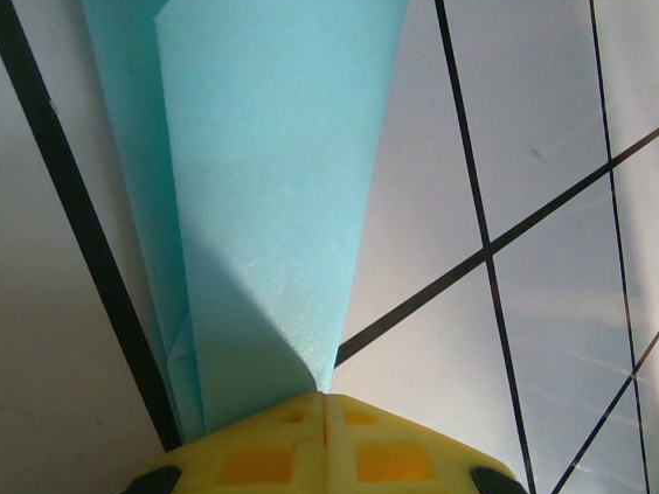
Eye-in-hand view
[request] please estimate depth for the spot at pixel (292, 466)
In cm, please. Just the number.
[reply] 6.5
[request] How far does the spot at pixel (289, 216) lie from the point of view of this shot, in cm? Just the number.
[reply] 8.9
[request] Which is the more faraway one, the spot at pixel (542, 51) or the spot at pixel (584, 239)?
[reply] spot at pixel (584, 239)
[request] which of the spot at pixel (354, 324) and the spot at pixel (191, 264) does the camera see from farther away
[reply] spot at pixel (354, 324)
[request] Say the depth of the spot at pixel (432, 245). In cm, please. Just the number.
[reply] 12.1
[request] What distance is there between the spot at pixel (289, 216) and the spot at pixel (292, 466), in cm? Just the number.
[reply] 4.4
